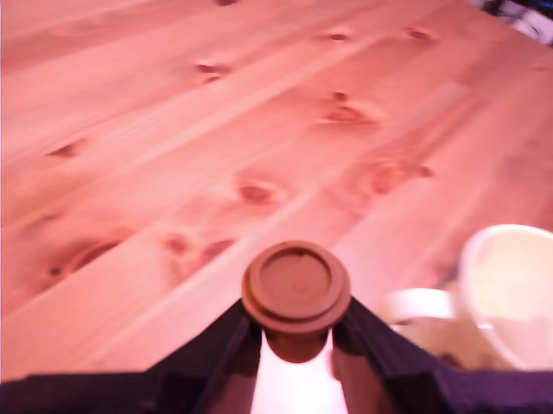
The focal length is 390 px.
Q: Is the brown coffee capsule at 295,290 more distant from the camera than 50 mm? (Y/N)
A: Y
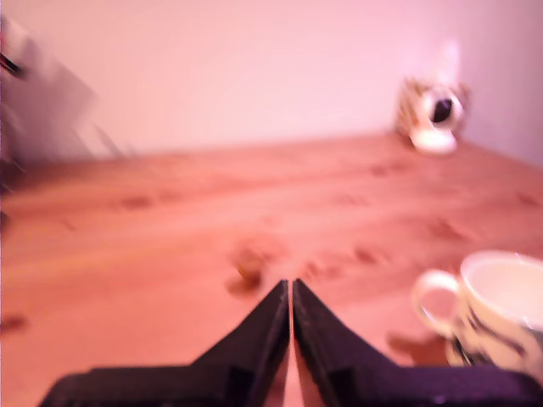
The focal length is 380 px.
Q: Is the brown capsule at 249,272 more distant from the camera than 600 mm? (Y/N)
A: N
